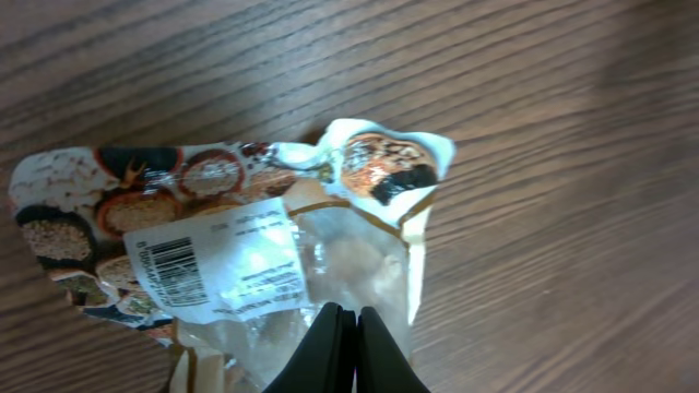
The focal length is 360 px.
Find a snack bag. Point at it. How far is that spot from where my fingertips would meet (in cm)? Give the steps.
Where the fingertips would meet: at (347, 323), depth ≈ 9.5 cm
Snack bag: at (220, 235), depth ≈ 11.4 cm
Ahead = object depth - fingertip depth = 11.4 - 9.5 = 1.9 cm
Right of the fingertips ≈ -4.1 cm
Down from the fingertips ≈ -2.2 cm
Straight-line distance = √(ahead² + right² + down²) = √(1.9² + (-4.1)² + (-2.2)²) = 5.0 cm
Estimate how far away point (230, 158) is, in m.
0.118
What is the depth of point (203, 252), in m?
0.112
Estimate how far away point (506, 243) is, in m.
0.206
